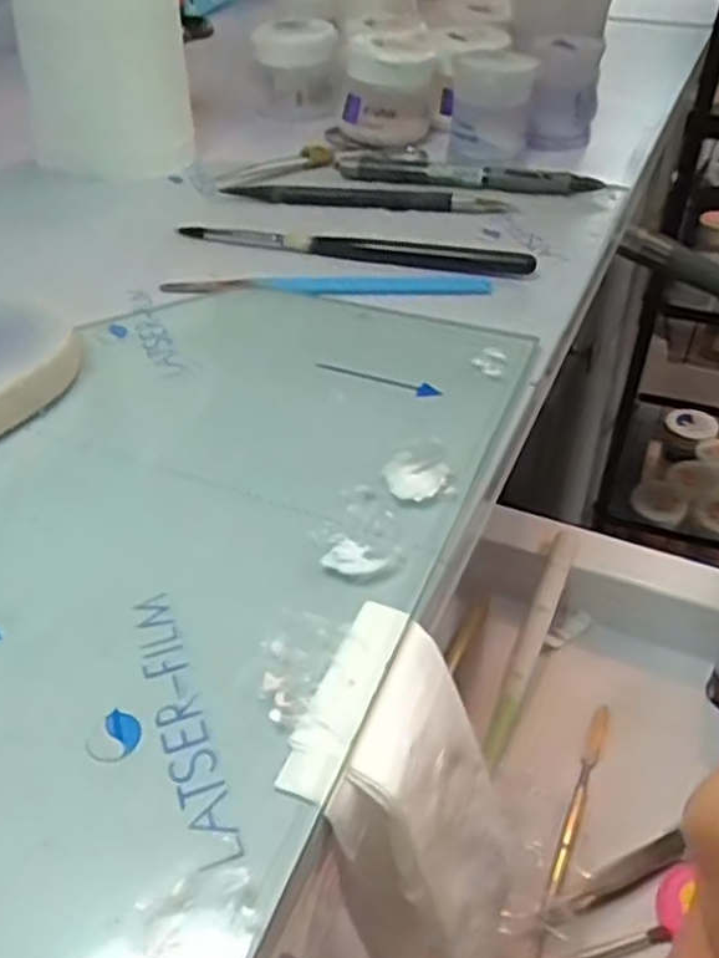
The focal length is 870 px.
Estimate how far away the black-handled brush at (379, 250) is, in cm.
39.1
